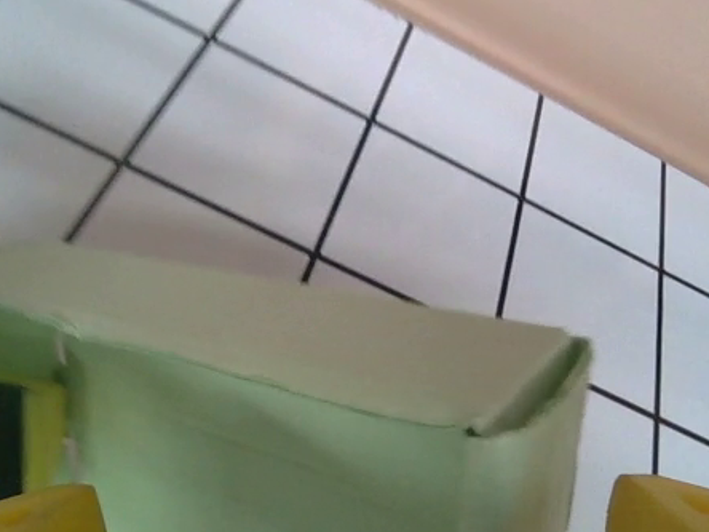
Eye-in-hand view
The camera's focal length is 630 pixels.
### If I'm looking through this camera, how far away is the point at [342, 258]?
Looks like 31.0 centimetres.

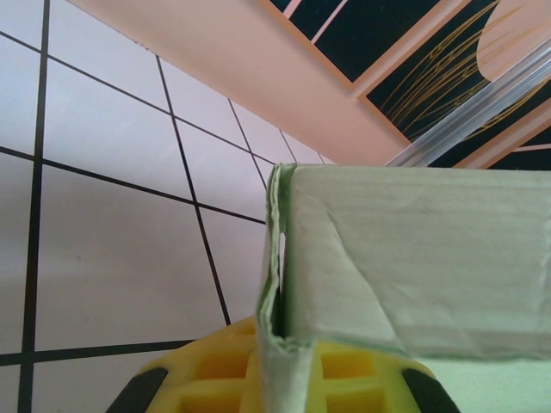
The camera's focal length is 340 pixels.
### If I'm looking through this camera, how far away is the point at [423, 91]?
Looks like 58.9 centimetres.

